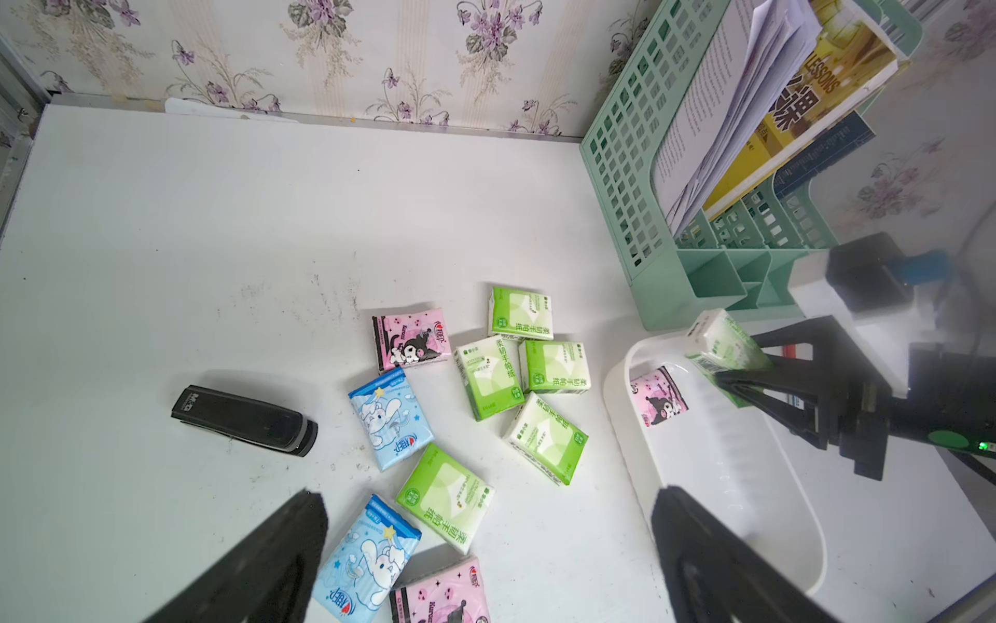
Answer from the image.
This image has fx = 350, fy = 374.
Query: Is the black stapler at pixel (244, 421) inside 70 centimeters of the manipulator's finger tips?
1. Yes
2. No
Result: 1.
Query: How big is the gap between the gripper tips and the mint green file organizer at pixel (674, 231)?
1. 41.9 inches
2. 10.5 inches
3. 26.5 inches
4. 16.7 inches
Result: 4.
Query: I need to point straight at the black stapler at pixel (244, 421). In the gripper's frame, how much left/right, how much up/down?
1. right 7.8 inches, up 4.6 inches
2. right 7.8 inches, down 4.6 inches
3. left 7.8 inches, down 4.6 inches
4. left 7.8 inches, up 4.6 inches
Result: 3.
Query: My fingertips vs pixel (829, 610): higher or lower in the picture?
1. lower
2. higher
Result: 2.
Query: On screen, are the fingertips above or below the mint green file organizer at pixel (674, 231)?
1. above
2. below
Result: 2.
